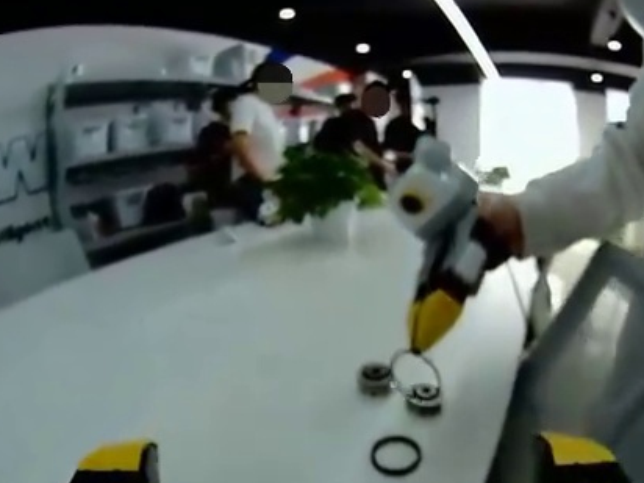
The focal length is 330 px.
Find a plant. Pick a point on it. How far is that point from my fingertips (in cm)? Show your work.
Where the fingertips would meet: pixel (348, 444), depth ≈ 11.6 cm
Plant: pixel (316, 180), depth ≈ 91.0 cm
Ahead = object depth - fingertip depth = 91.0 - 11.6 = 79.4 cm
Right of the fingertips ≈ -6.9 cm
Down from the fingertips ≈ -36.8 cm
Total distance = √(ahead² + right² + down²) = √(79.4² + (-6.9)² + (-36.8)²) = 87.8 cm
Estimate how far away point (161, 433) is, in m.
0.292
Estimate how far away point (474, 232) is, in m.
0.265
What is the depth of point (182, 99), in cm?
224.8
